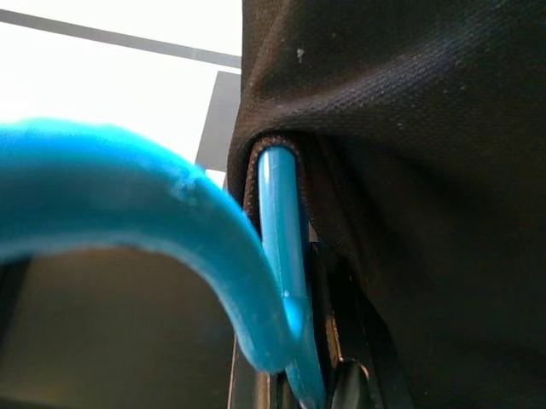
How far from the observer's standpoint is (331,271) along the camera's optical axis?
0.258 ft

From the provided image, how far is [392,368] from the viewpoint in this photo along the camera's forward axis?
64mm

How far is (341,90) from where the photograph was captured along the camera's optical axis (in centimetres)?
7.1

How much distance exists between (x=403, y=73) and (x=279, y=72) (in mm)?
26

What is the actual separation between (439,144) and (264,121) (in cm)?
3.8

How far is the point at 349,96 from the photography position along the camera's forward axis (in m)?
0.070

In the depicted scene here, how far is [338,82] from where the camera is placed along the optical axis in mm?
73

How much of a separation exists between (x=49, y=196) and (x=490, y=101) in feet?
0.248

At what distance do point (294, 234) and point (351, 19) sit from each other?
53mm

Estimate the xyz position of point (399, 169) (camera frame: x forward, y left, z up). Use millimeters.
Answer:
(87, -32, 8)

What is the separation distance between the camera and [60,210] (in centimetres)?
4.3

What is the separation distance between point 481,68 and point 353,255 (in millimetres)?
49

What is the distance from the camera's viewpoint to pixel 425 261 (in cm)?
10.2

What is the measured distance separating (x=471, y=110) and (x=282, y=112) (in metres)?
0.038

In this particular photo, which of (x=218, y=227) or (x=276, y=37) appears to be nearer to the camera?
(x=218, y=227)

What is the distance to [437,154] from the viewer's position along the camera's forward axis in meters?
0.078

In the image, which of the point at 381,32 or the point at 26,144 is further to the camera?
the point at 381,32

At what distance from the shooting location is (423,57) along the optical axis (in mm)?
72

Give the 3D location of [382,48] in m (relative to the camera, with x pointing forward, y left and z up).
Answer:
(0.079, -0.025, 0.035)

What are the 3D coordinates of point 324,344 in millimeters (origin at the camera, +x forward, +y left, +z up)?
(61, -9, -25)
